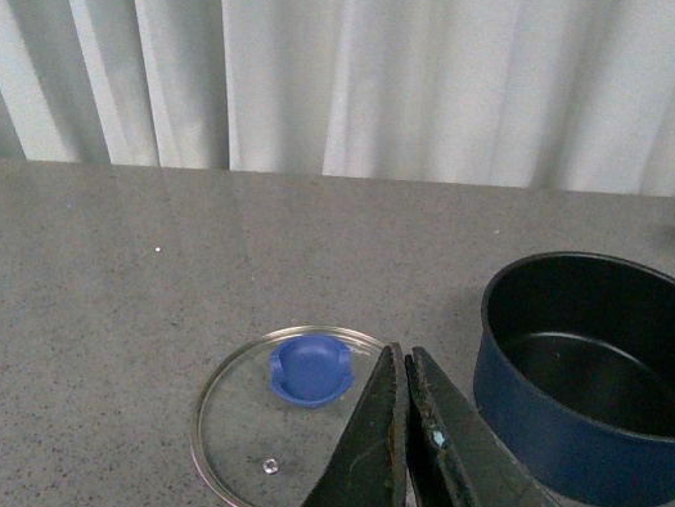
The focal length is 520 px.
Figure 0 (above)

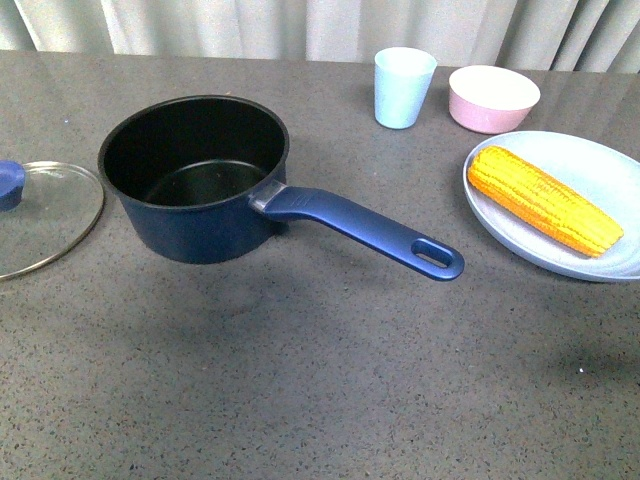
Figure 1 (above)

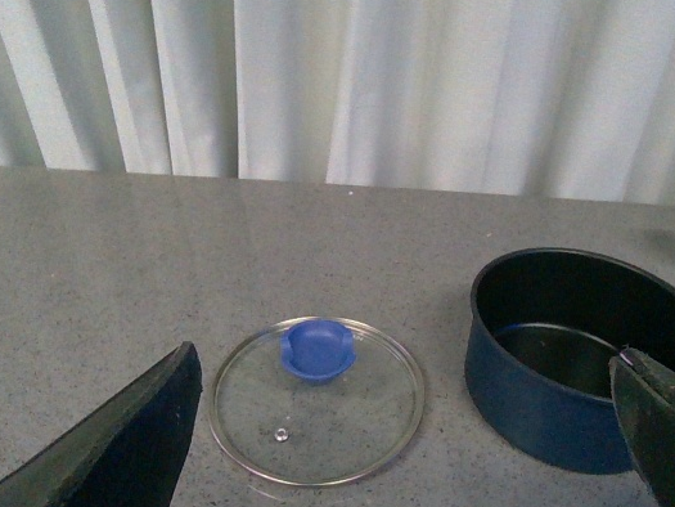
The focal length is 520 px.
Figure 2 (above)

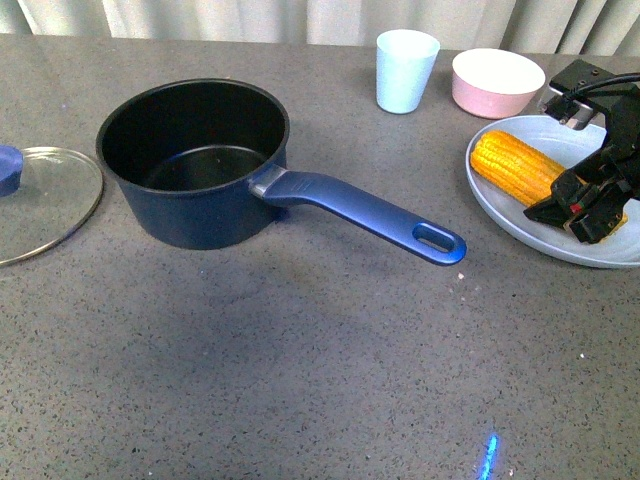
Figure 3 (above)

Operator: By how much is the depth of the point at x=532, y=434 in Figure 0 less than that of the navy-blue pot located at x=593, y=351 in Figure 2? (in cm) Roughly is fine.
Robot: 14 cm.
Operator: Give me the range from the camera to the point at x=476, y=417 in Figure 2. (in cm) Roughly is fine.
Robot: 39 cm.
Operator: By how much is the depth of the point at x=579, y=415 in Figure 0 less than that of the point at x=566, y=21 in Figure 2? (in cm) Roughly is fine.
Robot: 34 cm.
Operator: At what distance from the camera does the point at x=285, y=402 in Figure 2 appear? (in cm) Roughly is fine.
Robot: 40 cm.
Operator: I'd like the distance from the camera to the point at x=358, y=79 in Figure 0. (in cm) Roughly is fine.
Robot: 62 cm.
